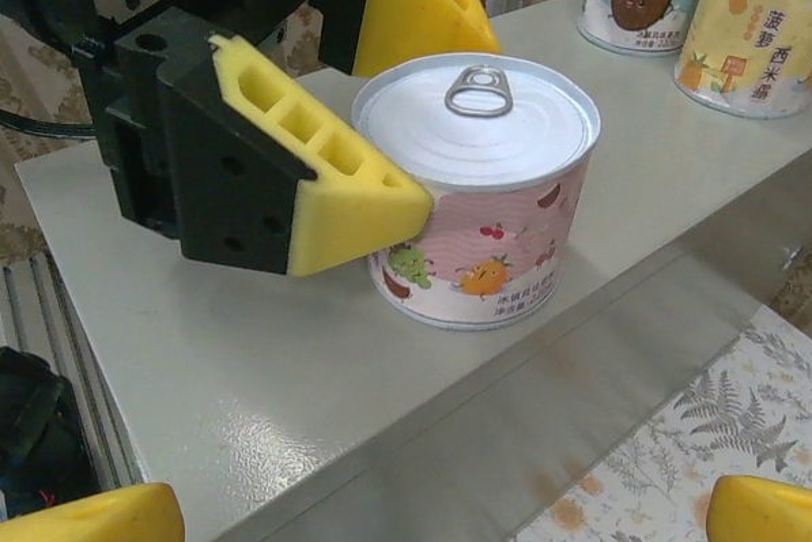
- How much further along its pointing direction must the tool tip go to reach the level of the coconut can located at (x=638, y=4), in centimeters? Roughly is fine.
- About 28 centimeters, forward only.
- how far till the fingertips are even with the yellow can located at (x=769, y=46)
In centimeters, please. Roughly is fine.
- About 21 centimeters, forward only.
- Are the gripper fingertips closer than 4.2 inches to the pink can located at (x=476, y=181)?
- yes
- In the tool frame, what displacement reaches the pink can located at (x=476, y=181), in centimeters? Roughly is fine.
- Move 1 centimeter right, 4 centimeters up and 7 centimeters forward.
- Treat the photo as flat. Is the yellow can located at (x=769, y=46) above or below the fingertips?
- In the photo, the yellow can located at (x=769, y=46) is above the fingertips.
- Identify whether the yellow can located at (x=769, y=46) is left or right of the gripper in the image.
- The answer is right.
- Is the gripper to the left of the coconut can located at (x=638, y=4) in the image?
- yes
